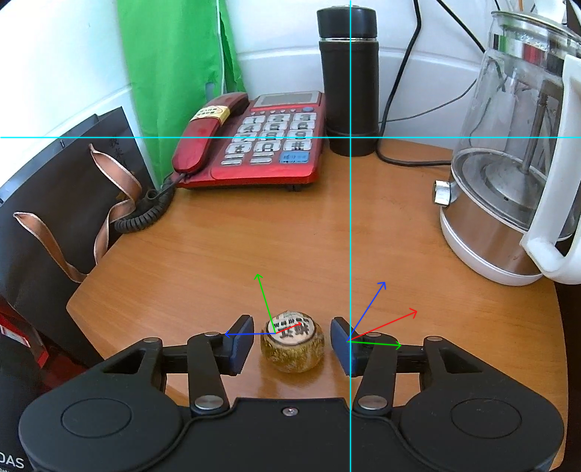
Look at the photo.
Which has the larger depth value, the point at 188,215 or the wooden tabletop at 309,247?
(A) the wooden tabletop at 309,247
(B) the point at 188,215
B
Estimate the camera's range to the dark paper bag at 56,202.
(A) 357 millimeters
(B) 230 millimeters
B
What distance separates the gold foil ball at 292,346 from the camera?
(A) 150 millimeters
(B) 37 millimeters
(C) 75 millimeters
A
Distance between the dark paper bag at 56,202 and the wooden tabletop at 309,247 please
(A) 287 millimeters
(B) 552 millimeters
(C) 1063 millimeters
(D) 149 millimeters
A
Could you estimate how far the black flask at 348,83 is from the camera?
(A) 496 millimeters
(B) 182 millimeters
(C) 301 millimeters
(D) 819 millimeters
C
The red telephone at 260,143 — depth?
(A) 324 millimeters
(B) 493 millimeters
A
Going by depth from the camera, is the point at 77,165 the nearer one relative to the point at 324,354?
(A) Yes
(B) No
B
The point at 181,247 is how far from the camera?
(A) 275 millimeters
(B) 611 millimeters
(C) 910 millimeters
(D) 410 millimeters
A
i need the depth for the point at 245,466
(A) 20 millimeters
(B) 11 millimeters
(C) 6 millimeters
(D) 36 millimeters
D
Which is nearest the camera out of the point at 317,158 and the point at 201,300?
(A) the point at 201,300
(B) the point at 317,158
A
